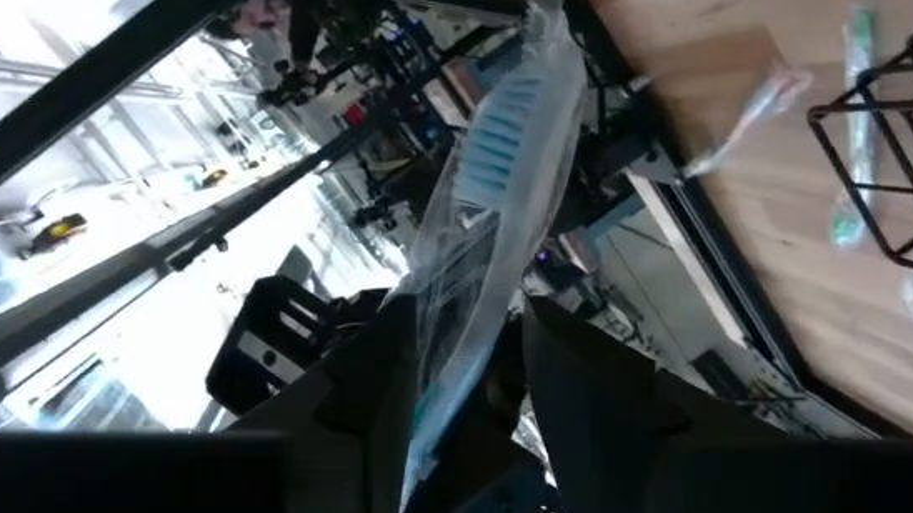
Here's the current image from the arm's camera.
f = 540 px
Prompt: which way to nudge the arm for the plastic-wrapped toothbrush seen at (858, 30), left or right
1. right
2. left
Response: 1.

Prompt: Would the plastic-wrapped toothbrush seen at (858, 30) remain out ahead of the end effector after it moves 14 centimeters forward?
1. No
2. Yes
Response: 2.

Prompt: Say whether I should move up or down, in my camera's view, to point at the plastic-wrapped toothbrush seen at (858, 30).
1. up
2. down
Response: 1.

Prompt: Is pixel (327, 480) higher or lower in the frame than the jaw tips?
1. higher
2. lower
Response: 2.

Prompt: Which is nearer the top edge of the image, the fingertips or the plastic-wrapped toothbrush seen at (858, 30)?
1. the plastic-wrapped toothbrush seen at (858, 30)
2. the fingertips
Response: 1.

